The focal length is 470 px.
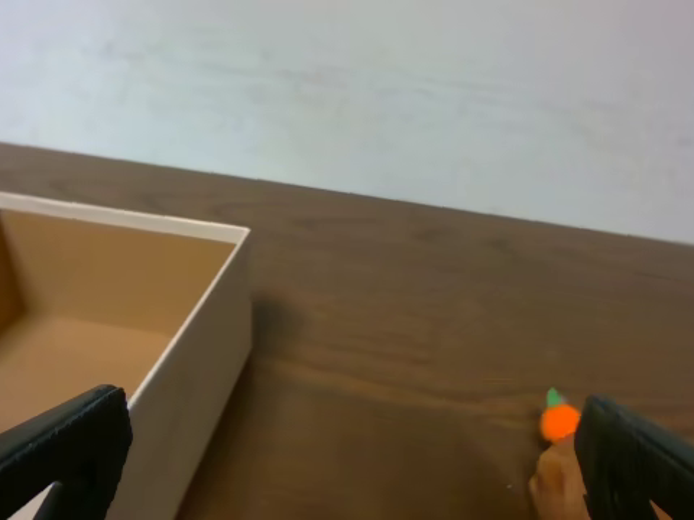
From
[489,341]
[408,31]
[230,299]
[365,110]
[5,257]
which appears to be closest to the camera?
[230,299]

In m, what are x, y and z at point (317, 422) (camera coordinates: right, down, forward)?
(-0.019, 0.104, 0.301)

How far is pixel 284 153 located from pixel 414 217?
184mm

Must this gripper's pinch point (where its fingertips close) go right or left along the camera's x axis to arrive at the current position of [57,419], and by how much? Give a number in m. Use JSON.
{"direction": "left", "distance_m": 0.046}

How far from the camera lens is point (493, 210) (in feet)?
1.978

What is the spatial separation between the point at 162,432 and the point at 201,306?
5.8cm

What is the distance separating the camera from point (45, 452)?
2.73 inches

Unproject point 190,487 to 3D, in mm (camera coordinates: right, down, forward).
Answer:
(-86, 125, 256)

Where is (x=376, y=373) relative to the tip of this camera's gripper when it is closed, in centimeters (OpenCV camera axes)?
(2.2, 4.9, 25.0)

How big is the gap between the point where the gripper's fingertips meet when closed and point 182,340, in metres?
0.131

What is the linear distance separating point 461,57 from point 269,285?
1.081 ft

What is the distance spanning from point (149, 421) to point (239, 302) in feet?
0.380

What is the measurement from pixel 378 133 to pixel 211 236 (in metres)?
0.331

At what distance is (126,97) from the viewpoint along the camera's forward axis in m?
0.594

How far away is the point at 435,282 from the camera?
1.499 ft

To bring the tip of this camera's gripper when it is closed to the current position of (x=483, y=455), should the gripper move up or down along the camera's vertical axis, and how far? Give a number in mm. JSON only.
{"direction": "down", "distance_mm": 87}

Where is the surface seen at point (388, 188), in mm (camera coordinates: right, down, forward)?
(53, -92, 605)

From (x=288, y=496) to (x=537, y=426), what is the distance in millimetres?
171

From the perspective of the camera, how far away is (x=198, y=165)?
62.6 cm

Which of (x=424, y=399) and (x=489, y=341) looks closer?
(x=424, y=399)

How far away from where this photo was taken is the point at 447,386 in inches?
13.37

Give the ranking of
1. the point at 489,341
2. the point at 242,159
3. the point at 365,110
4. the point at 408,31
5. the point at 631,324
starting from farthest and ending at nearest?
1. the point at 242,159
2. the point at 365,110
3. the point at 408,31
4. the point at 631,324
5. the point at 489,341

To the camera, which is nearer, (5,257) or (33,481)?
(33,481)

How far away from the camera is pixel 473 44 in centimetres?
50.9

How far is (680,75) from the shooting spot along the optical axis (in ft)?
1.630

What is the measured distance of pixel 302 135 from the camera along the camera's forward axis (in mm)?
582

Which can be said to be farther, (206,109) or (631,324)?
(206,109)
